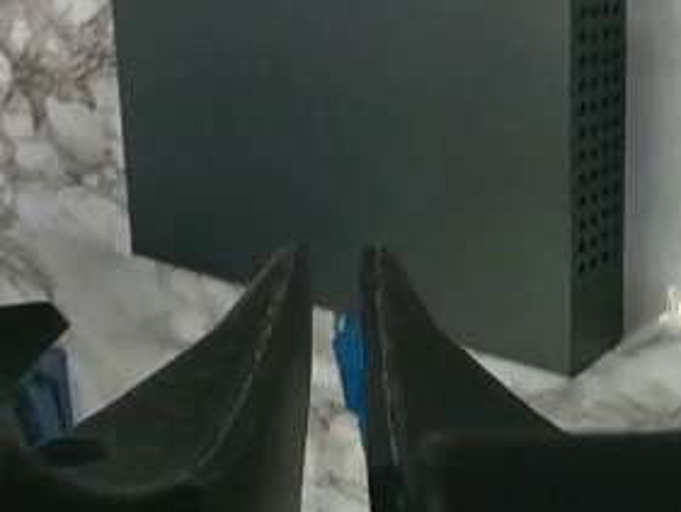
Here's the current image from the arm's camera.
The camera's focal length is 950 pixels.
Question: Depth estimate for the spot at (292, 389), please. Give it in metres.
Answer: about 0.103 m

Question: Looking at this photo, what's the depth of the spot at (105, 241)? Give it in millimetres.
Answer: about 367 mm

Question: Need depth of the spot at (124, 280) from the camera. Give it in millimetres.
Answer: about 364 mm

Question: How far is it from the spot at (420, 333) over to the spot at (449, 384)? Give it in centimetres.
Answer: about 1.6 cm

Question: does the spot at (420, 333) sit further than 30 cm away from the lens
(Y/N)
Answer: N

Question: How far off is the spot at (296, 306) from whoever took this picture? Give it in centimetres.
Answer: about 11.9 cm

